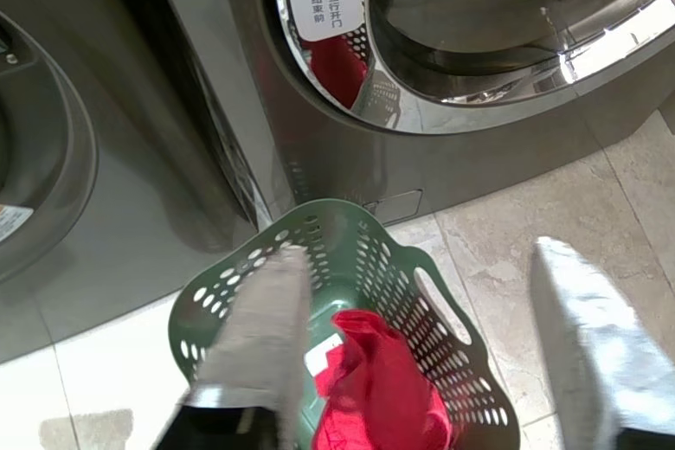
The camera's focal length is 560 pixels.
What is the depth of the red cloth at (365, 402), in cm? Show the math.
Real size ≈ 17.4 cm
Edge pixels: (314, 435), (418, 370)
Size in the image = √((418 − 314)² + (435 − 370)²) = 123 px
Depth = focal length × real size / size in the image = 560 × 17.4 / 123 = 79.2 cm
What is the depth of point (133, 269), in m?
0.766
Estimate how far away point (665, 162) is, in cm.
100.7
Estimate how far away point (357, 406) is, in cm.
78.7
